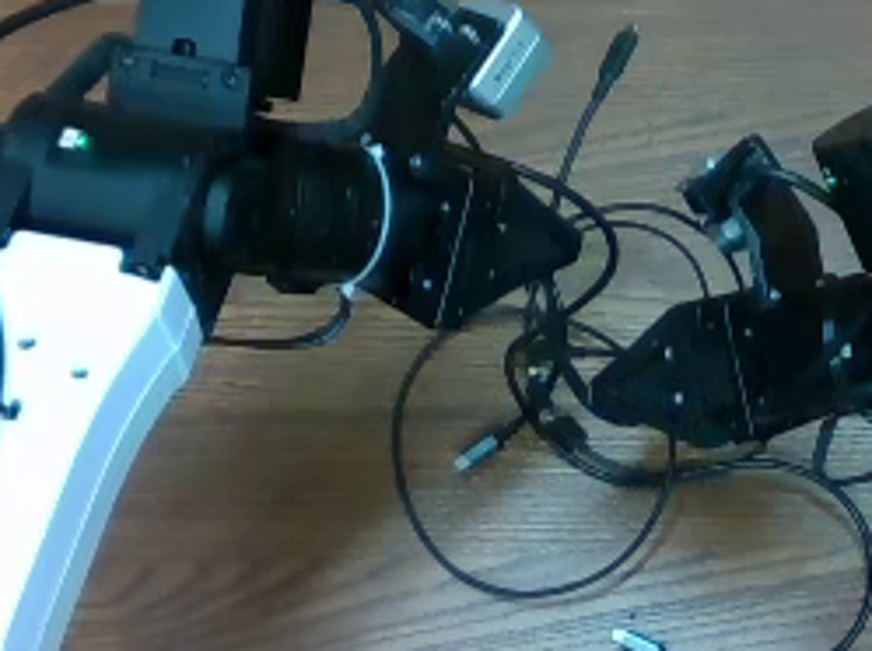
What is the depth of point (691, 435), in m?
0.720
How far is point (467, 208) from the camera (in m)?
0.615
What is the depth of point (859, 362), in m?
0.680
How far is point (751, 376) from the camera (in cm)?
69.8
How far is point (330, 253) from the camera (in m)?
0.612
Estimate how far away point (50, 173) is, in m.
0.498
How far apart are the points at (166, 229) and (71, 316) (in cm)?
3.9
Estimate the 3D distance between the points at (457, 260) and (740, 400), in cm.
14.8
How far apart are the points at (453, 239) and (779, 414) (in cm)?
17.9
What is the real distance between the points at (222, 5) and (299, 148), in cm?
7.0
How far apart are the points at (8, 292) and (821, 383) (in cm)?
35.0
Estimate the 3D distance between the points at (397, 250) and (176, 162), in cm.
14.0
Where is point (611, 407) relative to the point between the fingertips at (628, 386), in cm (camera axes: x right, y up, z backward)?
-0.9, -0.9, 2.5
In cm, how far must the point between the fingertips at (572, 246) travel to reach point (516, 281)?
4.0
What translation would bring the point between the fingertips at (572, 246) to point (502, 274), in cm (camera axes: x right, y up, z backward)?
-2.9, -1.4, 3.6
